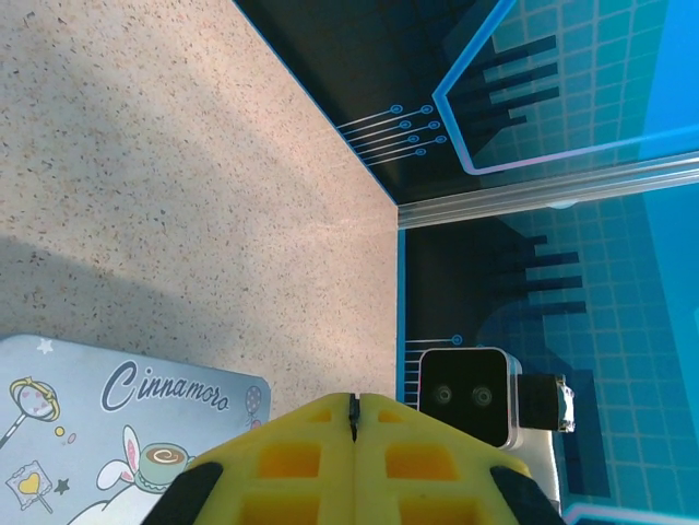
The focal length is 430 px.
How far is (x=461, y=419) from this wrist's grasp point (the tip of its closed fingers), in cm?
10.9

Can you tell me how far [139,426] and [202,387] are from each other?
0.043 m

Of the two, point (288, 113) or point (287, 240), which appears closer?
point (287, 240)

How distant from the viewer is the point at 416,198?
32.93 inches

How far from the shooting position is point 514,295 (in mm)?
738

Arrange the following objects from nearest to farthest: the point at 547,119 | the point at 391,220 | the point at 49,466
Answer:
the point at 49,466, the point at 547,119, the point at 391,220

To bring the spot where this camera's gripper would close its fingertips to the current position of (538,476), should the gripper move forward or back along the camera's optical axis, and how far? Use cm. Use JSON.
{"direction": "forward", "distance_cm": 7.8}

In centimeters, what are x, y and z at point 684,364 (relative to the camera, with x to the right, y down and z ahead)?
(47.6, 14.6, 59.8)

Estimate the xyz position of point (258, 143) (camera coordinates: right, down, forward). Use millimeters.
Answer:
(-95, -123, 443)

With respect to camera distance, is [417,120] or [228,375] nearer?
[228,375]

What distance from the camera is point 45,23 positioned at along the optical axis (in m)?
0.260

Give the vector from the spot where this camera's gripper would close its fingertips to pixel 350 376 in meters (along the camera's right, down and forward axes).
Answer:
(0.000, 0.118, 0.472)

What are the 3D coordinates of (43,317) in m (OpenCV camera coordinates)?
(-0.174, 0.032, 0.239)

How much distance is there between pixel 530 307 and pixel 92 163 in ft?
2.185

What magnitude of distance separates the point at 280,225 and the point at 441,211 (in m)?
0.451

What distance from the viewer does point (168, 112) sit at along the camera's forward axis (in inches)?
13.35

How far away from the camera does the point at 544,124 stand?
2.046 ft

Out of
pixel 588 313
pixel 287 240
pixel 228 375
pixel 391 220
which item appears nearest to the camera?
pixel 228 375

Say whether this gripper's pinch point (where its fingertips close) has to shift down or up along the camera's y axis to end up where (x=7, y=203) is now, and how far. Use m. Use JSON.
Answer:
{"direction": "up", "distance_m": 0.066}

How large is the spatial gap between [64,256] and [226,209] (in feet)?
0.502

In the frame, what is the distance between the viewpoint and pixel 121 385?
0.196m

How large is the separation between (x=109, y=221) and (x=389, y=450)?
277 millimetres

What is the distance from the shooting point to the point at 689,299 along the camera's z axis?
2.035ft

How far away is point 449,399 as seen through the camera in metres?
0.191

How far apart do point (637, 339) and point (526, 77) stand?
0.419m

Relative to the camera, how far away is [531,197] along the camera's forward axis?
763 millimetres

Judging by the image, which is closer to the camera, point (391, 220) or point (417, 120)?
point (417, 120)
